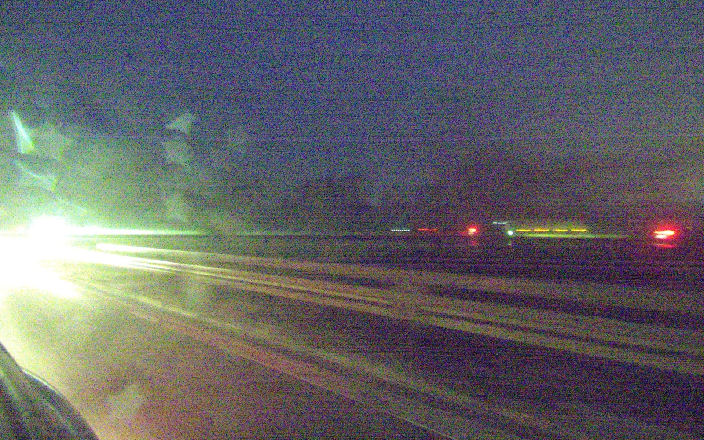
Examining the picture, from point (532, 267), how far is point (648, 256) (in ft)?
7.61

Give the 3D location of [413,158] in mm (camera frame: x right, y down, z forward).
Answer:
(1536, -1345, 8336)

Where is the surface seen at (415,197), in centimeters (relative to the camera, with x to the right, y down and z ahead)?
(174, -53, 923)

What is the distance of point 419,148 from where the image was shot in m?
8.03

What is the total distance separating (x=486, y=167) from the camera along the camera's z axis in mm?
7958

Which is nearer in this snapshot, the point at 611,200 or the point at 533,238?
the point at 611,200

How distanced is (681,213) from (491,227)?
3.36 m

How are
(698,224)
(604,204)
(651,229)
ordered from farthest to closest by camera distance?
(651,229)
(698,224)
(604,204)

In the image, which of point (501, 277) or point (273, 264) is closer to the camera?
point (501, 277)

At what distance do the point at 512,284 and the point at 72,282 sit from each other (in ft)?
34.5

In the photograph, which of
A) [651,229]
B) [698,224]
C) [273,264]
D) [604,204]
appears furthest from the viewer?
[273,264]

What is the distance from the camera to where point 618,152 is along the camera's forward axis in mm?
6933

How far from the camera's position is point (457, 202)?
844cm

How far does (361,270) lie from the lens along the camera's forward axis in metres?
12.8

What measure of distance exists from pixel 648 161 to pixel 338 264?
9.98 m

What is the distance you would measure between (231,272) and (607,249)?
1040cm

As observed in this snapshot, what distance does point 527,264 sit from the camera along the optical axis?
7330mm

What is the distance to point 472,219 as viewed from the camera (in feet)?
28.2

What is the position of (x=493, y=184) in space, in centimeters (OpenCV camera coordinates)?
(288, -65, 717)

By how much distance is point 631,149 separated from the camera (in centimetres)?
746

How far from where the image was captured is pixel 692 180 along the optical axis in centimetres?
629

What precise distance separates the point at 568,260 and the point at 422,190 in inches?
138
